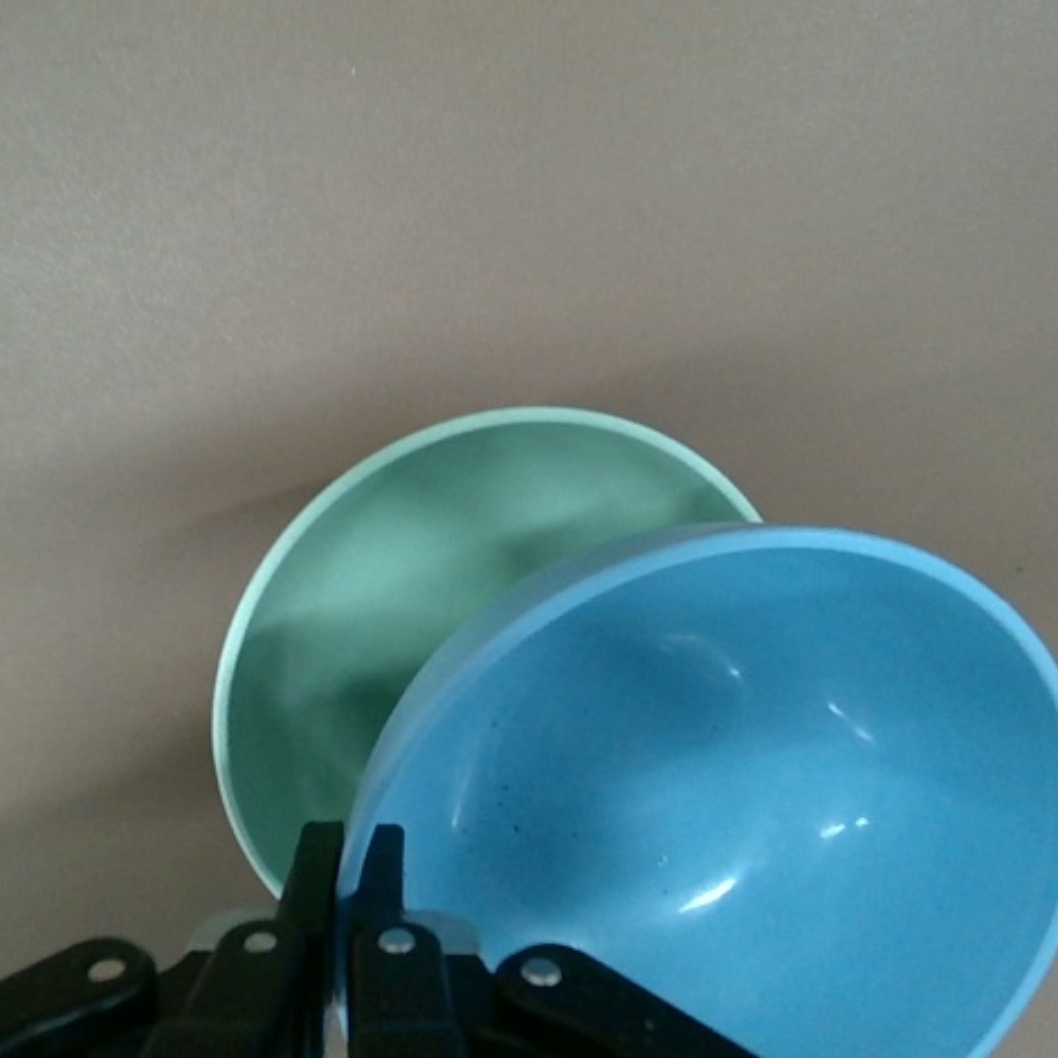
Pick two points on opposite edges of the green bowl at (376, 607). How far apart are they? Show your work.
Physical span ~ 11.7 cm
Opposite edges: (213, 759), (641, 428)
Apparent span = sqrt((641 - 213)**2 + (759 - 428)**2) = 541 px
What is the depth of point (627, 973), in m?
0.185
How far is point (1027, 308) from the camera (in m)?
0.246
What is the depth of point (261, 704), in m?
0.206
